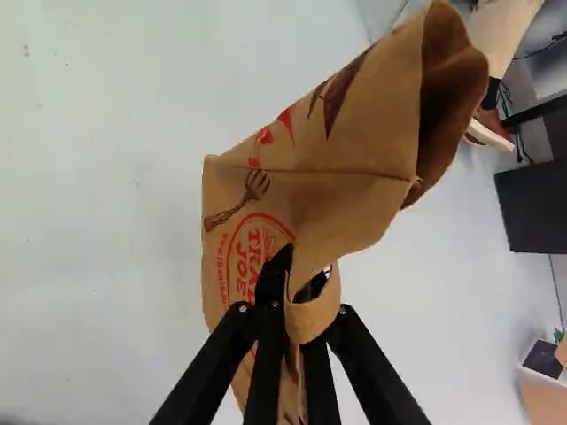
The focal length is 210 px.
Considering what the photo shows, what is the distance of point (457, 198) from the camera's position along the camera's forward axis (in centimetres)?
107.3

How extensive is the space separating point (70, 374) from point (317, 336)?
31.90 inches

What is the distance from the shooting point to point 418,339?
921 mm

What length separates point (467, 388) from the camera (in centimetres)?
100.0

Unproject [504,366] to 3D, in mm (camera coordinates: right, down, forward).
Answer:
(1164, 789, 1104)

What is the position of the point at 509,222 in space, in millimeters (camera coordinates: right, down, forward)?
(1250, 5, 1181)

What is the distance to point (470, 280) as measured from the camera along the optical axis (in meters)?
1.064

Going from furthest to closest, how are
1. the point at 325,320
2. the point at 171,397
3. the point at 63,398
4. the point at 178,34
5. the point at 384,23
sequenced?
the point at 384,23 → the point at 178,34 → the point at 63,398 → the point at 325,320 → the point at 171,397

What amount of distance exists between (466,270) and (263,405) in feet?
4.386

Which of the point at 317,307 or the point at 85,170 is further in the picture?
the point at 85,170

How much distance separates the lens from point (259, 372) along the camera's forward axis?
0.093m

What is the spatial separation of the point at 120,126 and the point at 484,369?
73.87 inches

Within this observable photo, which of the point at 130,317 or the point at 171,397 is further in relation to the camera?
the point at 130,317

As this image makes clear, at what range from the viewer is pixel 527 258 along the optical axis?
4.114 ft

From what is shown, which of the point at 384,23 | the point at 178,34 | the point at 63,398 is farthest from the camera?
the point at 384,23

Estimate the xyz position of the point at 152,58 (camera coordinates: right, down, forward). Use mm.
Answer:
(-437, -515, 652)

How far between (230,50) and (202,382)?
37.31 inches

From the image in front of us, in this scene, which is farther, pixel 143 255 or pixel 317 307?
pixel 143 255

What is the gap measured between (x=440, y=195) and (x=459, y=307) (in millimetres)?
559

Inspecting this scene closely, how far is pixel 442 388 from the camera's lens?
947 millimetres

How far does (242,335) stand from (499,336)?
161.5 centimetres

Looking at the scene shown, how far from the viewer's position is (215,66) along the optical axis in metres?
0.714

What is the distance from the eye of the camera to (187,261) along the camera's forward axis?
2.129 feet
